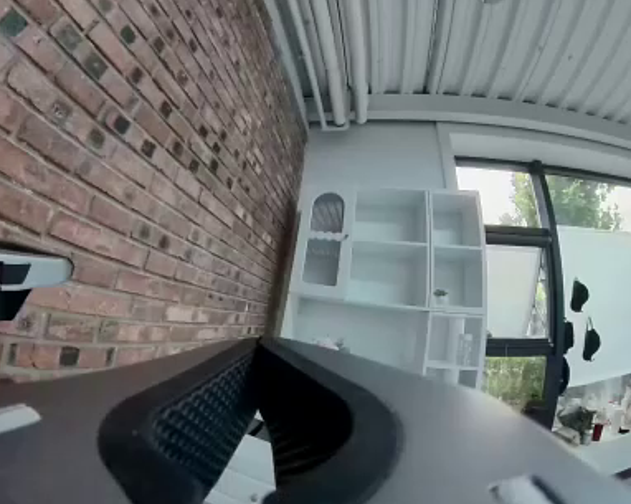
Prompt: Tell me the distance from the viewpoint to the spot at (253, 207).
a) 478 millimetres b) 100 millimetres c) 218 millimetres d) 1046 millimetres
Response: d

Prompt: Tell me the distance from the viewpoint to the spot at (210, 142).
a) 670 millimetres b) 1122 millimetres
Response: a

Prompt: Tell me the distance from the viewpoint to the spot at (174, 5).
a) 383 millimetres b) 241 millimetres
Response: a

